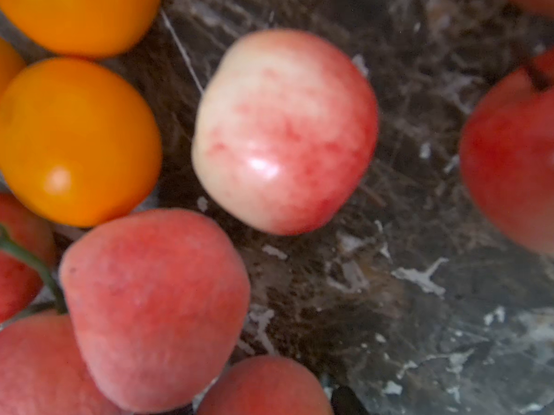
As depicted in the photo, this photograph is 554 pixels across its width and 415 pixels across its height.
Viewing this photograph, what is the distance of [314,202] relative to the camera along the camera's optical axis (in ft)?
0.173

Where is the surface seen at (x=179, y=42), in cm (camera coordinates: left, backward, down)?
(2.4, -7.8, -3.7)

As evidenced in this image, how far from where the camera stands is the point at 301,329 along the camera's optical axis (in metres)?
0.095

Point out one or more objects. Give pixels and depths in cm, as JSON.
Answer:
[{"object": "dark table", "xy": [494, 338], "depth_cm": 8.9}]

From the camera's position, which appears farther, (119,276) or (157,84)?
(157,84)

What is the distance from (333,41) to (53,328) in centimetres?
9.2

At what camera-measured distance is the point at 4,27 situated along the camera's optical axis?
0.082 m

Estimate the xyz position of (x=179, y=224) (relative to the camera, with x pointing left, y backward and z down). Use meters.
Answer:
(0.020, -0.062, 0.003)

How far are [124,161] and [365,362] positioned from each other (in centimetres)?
8.6

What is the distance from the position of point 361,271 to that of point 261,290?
30 mm

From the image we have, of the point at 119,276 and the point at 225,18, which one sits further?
the point at 225,18

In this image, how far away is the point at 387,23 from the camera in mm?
73

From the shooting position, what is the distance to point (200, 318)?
0.056 m

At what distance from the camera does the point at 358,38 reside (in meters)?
0.074

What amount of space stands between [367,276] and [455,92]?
1.86 inches

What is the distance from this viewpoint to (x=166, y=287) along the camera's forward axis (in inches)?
2.14

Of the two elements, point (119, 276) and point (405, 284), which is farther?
point (405, 284)

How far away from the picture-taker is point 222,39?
0.252 ft
